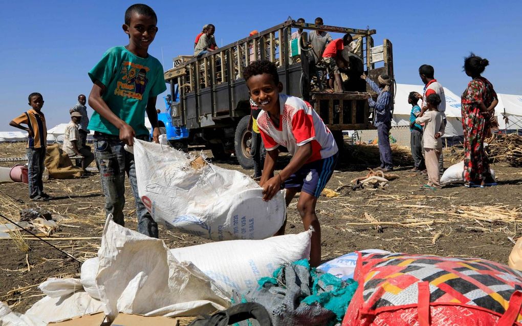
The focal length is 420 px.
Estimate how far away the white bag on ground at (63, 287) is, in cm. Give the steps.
Edges: (38, 287), (83, 287)
True size ≈ 23.0 cm
Apparent size = 83 - 38 = 45 px
Distance from the camera = focal length * true size / apparent size = 420 * 23.0 / 45 = 214.7 cm
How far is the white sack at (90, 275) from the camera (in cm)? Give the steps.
Edges: (95, 257), (96, 299)
True size ≈ 21.7 cm
Apparent size = sqrt((96 - 95)^2 + (299 - 257)^2) = 42 px
Distance from the camera = focal length * true size / apparent size = 420 * 21.7 / 42 = 217.0 cm
